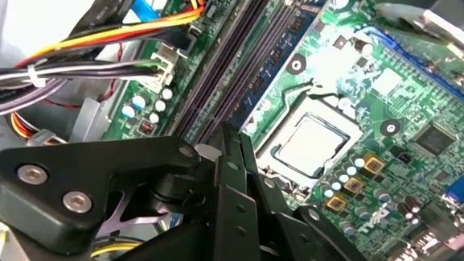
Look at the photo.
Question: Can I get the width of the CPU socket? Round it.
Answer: About 5 cm across.

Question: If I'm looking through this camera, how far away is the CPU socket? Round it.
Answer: Somewhere near 20 cm.

